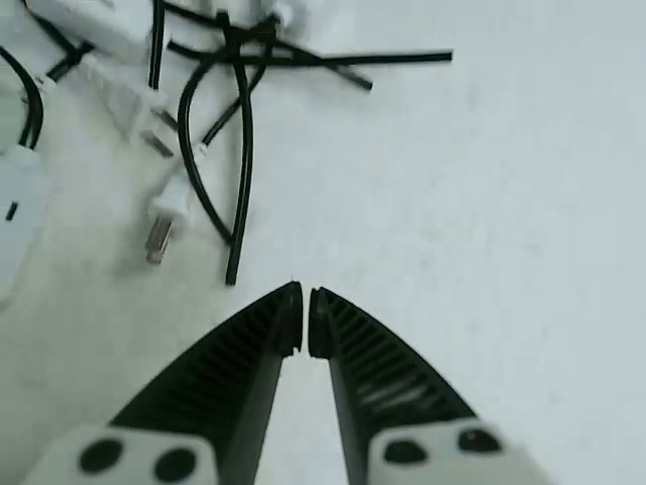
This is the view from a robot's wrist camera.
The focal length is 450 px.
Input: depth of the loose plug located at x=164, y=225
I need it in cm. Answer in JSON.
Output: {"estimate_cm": 18.0}
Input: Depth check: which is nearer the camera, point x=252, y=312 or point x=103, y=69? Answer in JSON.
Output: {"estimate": "point x=252, y=312"}
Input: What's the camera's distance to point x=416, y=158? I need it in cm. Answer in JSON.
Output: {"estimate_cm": 22.3}
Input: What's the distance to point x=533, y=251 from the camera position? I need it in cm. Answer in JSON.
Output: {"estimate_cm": 22.3}
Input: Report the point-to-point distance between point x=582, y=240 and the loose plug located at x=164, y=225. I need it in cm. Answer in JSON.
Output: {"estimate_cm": 20.1}
